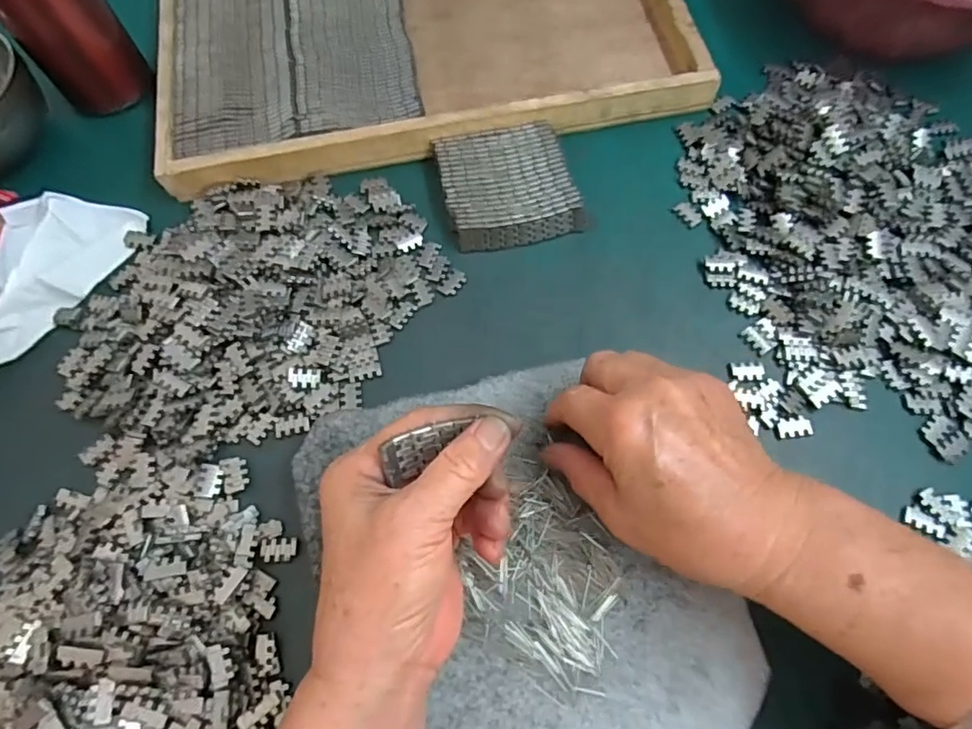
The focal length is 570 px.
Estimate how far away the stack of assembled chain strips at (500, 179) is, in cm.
39.6
